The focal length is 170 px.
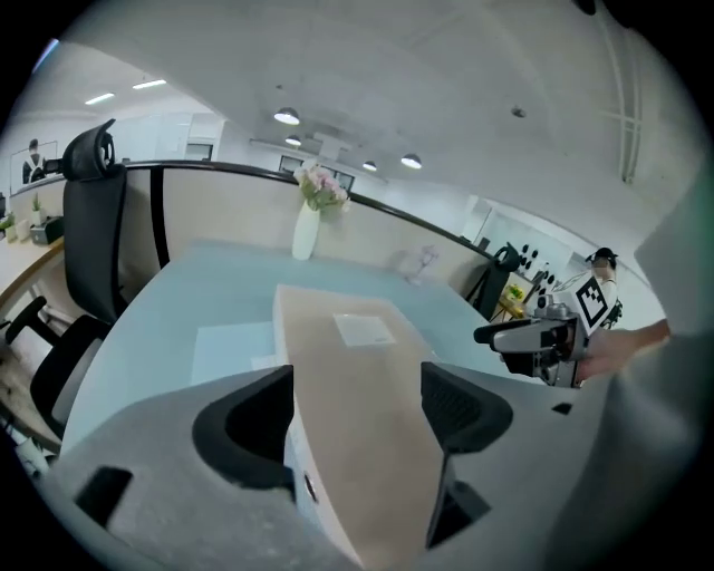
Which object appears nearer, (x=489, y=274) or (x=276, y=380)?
(x=276, y=380)

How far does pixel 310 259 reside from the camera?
1.920ft

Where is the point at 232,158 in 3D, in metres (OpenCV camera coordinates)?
(-3.761, -3.769, 3.680)

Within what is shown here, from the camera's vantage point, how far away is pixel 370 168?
5539 millimetres

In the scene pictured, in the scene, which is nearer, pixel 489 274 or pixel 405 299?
pixel 405 299

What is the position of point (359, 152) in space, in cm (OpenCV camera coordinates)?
(10.7, -482.9, 526.3)

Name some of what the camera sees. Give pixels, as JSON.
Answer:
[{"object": "beige file", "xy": [357, 368]}]

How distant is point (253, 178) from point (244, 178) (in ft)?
0.092

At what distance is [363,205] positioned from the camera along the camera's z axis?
56.9 centimetres

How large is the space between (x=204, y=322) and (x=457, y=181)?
5.078m

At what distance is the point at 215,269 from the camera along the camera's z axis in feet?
1.202

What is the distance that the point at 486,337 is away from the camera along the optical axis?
0.208 metres

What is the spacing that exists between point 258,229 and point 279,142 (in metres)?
6.930

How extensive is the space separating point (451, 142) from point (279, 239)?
506.0cm

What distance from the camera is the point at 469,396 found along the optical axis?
0.046 meters

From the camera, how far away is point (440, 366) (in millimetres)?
76

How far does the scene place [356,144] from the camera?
4.955 meters

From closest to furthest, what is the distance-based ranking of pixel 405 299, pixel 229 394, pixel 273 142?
pixel 229 394 < pixel 405 299 < pixel 273 142
